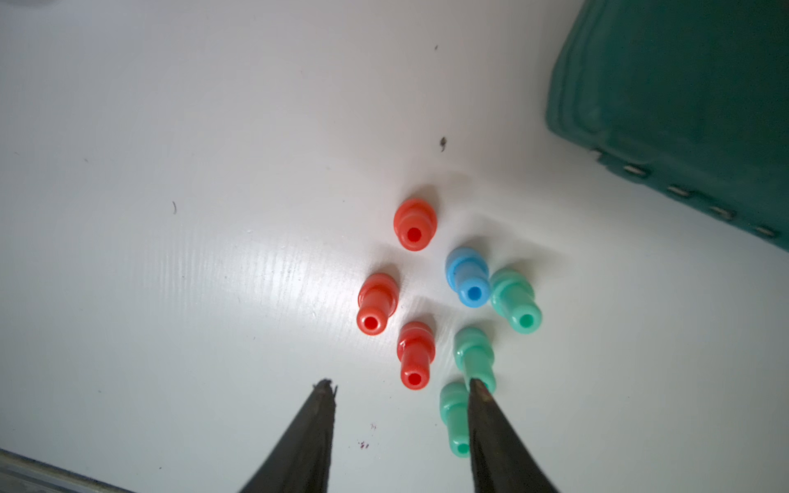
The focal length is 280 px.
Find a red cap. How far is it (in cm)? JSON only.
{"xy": [414, 216], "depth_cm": 14.3}
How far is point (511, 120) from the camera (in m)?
0.151
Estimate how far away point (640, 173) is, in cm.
14.4
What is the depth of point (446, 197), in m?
0.164
